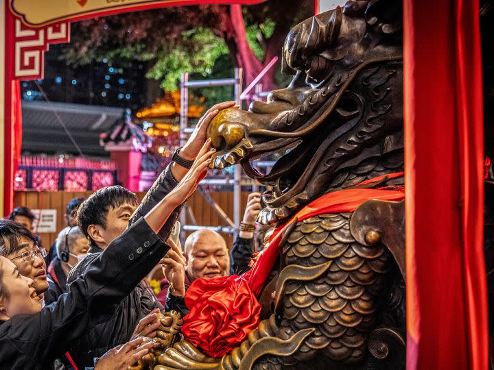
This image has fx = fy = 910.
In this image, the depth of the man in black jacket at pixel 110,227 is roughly 337 cm.
